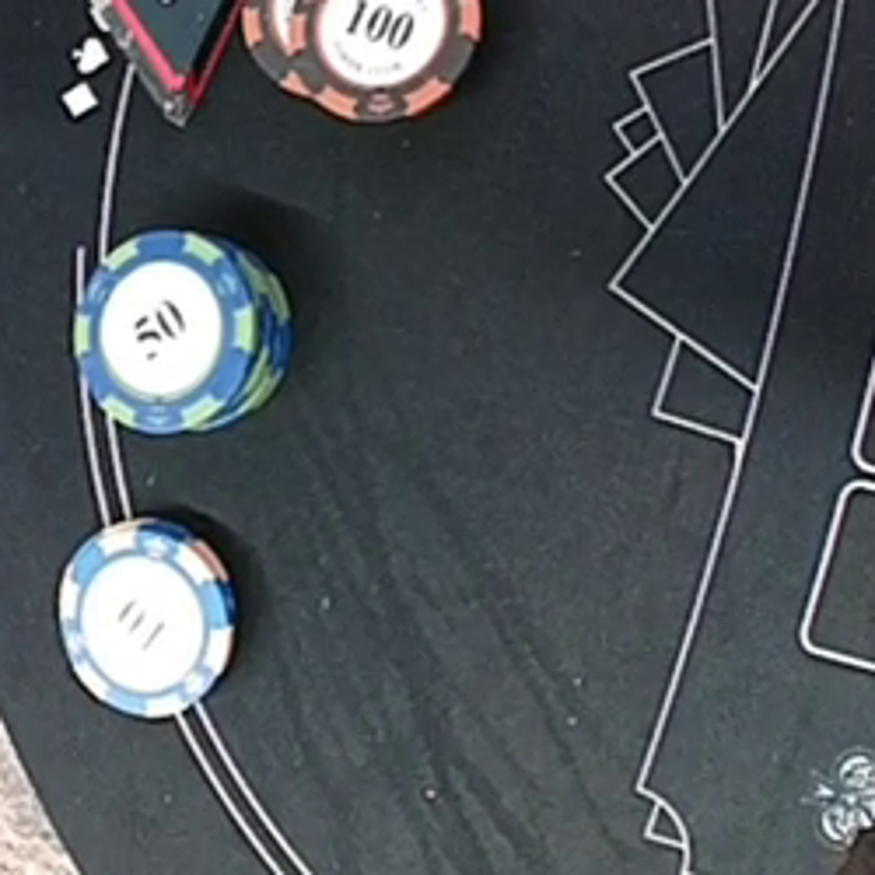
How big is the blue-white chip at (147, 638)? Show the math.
Actual size ≈ 4.2 cm
Endpoints: (147, 523), (147, 719)
Size in the image = 719 − 523 = 196 px
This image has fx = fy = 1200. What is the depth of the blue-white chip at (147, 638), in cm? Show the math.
Distance = focal length × actual size / size in the image = 1200 × 4.2 / 196 = 25.7 cm
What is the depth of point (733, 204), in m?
0.218
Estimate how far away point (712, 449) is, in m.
0.216
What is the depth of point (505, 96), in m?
0.236
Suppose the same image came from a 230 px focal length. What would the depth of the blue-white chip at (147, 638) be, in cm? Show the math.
Distance = focal length × actual size / size in the image = 230 × 4.2 / 196 = 4.9 cm
